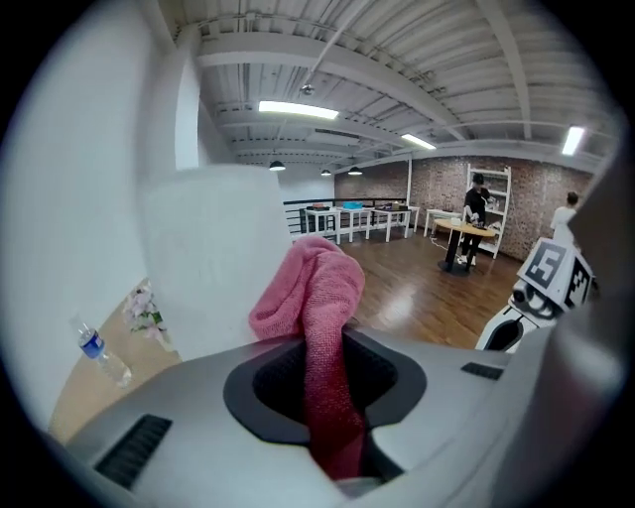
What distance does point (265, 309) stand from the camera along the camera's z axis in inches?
4.21

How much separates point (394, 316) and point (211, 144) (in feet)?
13.499

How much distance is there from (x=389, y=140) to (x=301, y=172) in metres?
3.112

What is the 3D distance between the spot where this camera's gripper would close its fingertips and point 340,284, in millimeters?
29

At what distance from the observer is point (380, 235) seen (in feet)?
12.659

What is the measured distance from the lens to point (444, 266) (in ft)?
6.682

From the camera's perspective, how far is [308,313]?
9.8 centimetres

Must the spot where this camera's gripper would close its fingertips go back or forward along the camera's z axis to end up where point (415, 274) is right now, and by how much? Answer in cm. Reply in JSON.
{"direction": "forward", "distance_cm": 189.3}

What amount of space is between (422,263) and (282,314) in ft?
9.327

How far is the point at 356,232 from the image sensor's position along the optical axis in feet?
13.872

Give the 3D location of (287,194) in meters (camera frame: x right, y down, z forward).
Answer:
(-1.139, -2.026, 5.183)

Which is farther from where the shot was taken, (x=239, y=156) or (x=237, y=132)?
(x=239, y=156)

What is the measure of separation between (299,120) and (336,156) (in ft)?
8.483

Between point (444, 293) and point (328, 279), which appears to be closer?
point (328, 279)

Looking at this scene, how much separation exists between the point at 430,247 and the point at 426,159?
3.005 meters

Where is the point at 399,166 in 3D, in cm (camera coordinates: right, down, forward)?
(285.2, -298.3, 448.3)

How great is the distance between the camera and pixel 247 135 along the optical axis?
3524mm

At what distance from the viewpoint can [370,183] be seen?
5443 millimetres

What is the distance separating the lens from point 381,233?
157.59 inches

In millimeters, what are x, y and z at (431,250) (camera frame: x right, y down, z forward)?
(2387, 2, 2729)

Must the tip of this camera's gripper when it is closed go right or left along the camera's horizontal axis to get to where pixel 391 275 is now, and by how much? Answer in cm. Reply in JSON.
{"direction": "right", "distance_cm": 106.2}

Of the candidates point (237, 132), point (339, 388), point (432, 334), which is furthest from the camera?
point (237, 132)

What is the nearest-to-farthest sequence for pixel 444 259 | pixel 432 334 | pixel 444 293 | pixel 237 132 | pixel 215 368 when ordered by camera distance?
pixel 215 368 < pixel 432 334 < pixel 444 293 < pixel 444 259 < pixel 237 132

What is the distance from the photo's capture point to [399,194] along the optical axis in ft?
15.571

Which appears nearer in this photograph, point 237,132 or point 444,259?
point 444,259

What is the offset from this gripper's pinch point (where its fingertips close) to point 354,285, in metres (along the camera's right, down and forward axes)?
(0.021, -0.026, 0.004)

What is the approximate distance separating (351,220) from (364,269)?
1.565m
